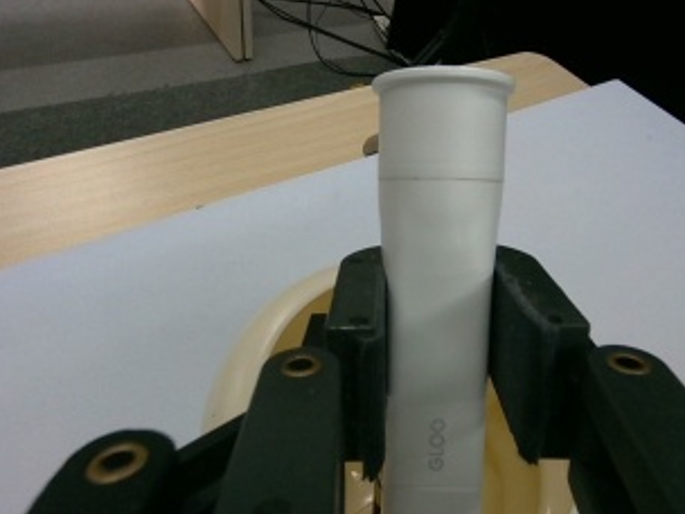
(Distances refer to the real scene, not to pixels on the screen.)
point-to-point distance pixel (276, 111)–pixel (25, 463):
0.278 m
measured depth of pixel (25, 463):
0.192 m
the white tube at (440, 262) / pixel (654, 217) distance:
0.307 m
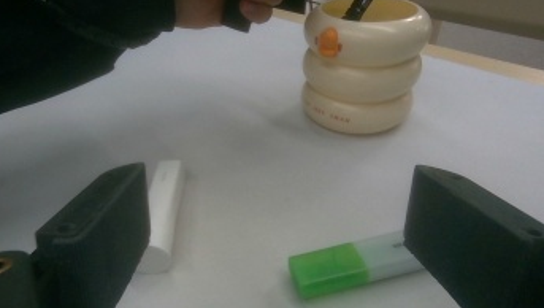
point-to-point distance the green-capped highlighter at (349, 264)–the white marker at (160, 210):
0.122 m
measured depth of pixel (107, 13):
0.216 m
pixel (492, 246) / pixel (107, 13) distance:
0.236 m
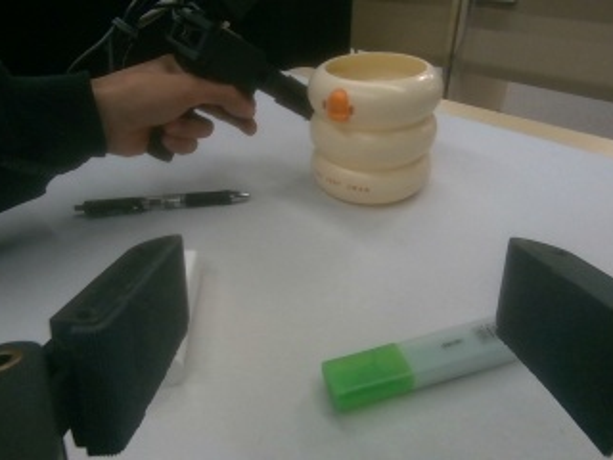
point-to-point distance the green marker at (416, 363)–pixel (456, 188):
0.200 m
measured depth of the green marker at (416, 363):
0.204 m
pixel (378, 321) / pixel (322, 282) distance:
0.046 m
